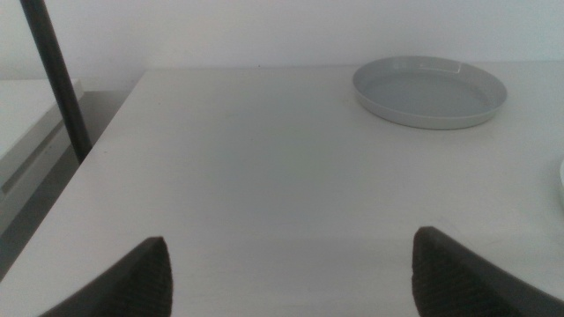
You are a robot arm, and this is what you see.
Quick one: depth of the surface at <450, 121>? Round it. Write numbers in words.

Forty-five centimetres.

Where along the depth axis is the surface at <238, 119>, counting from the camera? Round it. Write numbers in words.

Forty-nine centimetres.

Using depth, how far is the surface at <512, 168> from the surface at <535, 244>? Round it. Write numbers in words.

Eleven centimetres.

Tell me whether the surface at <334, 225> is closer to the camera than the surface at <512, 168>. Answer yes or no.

Yes.

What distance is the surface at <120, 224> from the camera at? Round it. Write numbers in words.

Thirty-four centimetres.

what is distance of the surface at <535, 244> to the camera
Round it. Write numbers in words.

Thirty-one centimetres.

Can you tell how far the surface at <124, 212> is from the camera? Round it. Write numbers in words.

Thirty-five centimetres.

